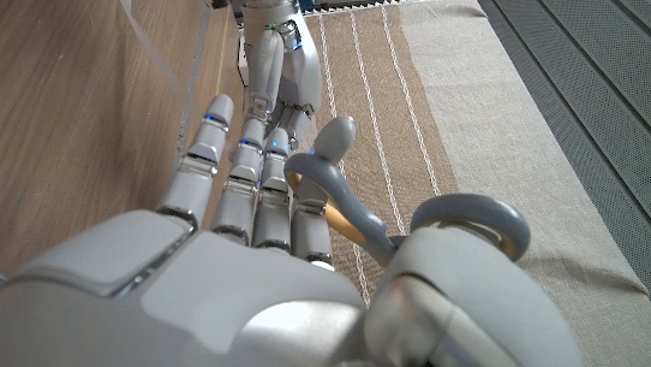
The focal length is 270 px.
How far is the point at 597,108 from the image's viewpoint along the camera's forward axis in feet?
4.144

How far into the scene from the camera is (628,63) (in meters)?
1.160

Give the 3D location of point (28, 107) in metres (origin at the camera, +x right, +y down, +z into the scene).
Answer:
(-0.231, -0.054, 0.199)

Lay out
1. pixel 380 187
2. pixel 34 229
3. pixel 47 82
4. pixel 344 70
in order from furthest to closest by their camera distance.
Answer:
1. pixel 344 70
2. pixel 380 187
3. pixel 47 82
4. pixel 34 229

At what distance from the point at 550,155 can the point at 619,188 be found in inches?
32.27

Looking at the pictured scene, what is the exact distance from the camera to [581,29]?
133.1 cm

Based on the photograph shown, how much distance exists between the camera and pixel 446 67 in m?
0.821

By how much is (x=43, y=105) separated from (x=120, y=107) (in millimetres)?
88

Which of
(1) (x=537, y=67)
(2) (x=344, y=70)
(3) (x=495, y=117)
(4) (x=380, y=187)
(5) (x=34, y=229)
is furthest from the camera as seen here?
(1) (x=537, y=67)

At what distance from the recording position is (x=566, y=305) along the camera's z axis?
53.3 centimetres

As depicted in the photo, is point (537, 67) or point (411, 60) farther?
point (537, 67)

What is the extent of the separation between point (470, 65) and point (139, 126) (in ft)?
2.857

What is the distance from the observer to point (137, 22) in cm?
34.4

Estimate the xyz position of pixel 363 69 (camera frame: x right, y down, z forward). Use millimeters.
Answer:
(115, -326, 832)

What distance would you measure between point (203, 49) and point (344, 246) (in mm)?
491

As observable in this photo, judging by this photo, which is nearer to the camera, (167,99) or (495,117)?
(167,99)

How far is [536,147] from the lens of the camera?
689mm

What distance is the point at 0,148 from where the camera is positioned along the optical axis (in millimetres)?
178

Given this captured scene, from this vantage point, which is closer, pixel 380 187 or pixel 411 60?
pixel 380 187

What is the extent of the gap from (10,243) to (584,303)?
2.691ft

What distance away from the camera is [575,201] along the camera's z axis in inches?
24.52

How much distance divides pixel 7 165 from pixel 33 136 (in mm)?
29

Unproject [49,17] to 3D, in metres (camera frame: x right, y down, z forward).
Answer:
(-0.240, -0.133, 0.224)
